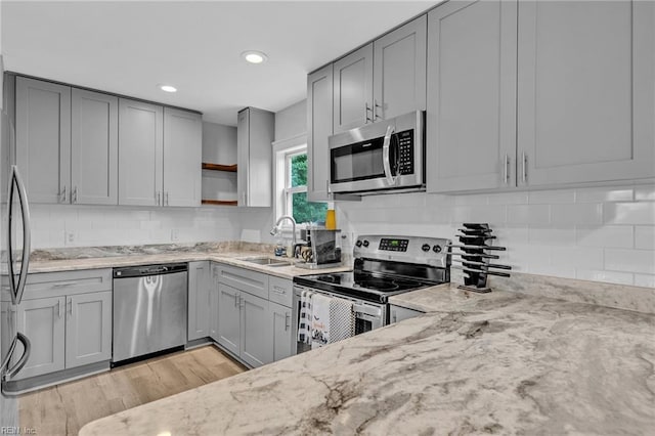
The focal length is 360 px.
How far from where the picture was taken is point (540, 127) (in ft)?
5.06

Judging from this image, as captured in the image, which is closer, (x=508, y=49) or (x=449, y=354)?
(x=449, y=354)

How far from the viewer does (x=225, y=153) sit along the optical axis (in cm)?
444

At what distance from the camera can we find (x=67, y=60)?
2.64 metres

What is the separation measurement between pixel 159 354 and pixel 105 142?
202cm

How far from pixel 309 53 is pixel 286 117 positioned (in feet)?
4.28

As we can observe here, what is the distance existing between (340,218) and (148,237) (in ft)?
7.16

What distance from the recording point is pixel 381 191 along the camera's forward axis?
2.48m

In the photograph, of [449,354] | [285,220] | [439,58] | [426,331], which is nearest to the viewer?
[449,354]

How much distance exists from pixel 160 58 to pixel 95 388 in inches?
99.0

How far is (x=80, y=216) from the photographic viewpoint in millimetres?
3416

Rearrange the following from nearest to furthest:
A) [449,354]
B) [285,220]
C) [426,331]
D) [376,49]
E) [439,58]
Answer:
[449,354] < [426,331] < [439,58] < [376,49] < [285,220]

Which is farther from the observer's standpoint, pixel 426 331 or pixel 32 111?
pixel 32 111

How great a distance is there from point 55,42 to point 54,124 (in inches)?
36.5

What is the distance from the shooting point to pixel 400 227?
2562mm

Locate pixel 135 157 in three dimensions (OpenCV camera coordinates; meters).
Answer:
(-1.88, -0.60, 3.50)

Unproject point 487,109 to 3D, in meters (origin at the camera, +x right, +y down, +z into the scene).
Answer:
(0.77, -0.53, 1.73)

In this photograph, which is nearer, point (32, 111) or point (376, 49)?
point (376, 49)

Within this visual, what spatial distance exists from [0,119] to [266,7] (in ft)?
4.46

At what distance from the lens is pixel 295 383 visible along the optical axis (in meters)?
0.75

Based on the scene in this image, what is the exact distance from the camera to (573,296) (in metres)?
1.69

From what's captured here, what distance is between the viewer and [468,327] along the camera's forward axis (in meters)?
1.21

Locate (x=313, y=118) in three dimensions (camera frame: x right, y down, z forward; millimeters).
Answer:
(-109, -784, 2809)
